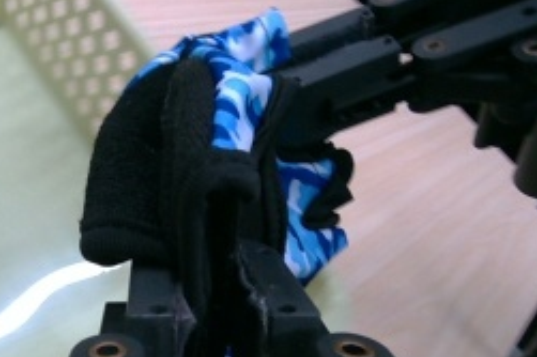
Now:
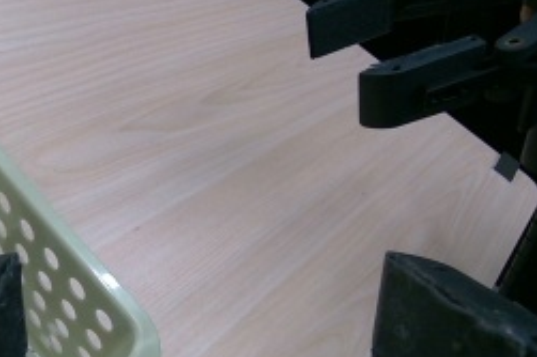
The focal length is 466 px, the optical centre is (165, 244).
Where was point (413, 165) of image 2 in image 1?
[472, 195]
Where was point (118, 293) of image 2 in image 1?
hidden
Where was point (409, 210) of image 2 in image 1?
[468, 234]
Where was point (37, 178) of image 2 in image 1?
hidden
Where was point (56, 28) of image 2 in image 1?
[185, 23]
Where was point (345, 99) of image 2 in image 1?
[417, 126]
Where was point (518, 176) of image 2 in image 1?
out of view
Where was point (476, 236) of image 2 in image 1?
[520, 266]
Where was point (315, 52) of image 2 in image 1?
moved
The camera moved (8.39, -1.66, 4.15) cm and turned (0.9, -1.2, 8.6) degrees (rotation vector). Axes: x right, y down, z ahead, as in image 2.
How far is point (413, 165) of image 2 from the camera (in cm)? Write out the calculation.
Match in image 1: (472, 195)
Lens distortion: small
With the camera's turn undone = (472, 195) rotated by (-0.9, 1.2, -8.6) degrees = (475, 155)
Disparity in x = 475 − 413 = 62 px
Pixels from centre = 475 − 165 = 310 px
Depth = (focal length × move right − pixels from centre × move ahead) / disparity = (466 × 8.39 − 310 × 4.15) / 62 = (3909.74 − 1286.5) / 62 = 2623.24 / 62 = 42.3 cm
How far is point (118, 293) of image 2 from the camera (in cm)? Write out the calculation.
Match in image 1: hidden, so can't triangulate
Depth ≈ 15.3 cm
